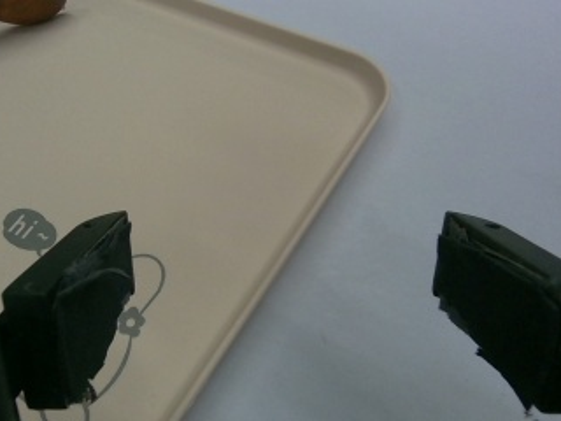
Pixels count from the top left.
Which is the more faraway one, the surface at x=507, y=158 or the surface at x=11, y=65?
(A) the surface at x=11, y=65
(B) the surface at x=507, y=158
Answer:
A
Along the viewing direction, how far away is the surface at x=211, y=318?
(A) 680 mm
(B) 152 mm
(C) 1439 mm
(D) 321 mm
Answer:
B
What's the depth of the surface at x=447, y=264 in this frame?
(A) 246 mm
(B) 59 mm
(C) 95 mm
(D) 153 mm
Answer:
C
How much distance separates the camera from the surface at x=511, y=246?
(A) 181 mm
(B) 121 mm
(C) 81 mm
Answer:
C
